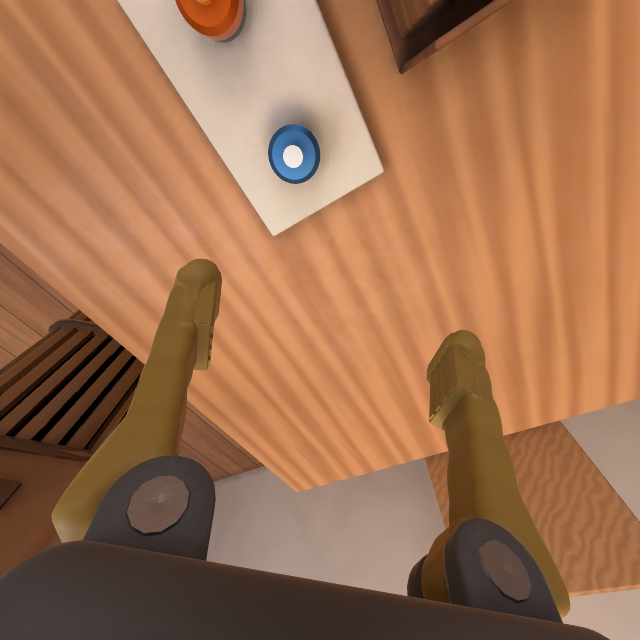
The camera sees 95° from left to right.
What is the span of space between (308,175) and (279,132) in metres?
0.039

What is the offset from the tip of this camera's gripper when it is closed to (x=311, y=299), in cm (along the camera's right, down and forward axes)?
(-1.6, -2.7, 23.7)

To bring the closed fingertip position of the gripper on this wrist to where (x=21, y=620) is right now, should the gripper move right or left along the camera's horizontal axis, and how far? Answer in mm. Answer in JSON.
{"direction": "left", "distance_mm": 34}

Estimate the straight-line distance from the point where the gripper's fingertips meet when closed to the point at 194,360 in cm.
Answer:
6.2

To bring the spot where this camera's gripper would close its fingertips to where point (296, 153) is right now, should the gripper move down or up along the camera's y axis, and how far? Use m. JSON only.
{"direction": "up", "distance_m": 0.135}

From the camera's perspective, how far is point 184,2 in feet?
0.641

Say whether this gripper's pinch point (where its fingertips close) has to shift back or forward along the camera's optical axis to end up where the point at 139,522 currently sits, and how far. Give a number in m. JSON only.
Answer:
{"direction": "back", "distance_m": 0.090}

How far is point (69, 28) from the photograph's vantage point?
0.775 feet

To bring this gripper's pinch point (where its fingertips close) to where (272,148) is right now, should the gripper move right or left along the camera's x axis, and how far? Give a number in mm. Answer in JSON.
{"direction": "left", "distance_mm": 45}

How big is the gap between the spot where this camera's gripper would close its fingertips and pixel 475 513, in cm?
8.6

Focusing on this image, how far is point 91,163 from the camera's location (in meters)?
0.290

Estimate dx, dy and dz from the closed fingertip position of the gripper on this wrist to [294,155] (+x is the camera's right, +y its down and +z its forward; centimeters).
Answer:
(-2.6, -13.4, 10.2)

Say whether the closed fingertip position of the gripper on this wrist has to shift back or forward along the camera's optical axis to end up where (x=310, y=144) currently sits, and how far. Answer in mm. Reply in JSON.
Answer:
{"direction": "forward", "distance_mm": 104}

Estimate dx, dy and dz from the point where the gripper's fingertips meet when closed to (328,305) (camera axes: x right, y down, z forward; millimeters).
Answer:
(5, -19, 241)

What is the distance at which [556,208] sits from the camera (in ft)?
1.006

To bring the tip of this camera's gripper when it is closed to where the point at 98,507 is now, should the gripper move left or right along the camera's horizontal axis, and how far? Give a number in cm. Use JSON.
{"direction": "left", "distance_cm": 4.1}

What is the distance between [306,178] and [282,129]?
0.132ft

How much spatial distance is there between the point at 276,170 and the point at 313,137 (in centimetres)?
4.0

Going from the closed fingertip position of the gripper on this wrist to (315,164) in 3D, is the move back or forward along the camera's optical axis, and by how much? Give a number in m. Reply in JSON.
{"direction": "forward", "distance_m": 0.113}

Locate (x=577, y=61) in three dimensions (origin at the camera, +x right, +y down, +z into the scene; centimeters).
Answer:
(21.2, -21.3, 24.2)
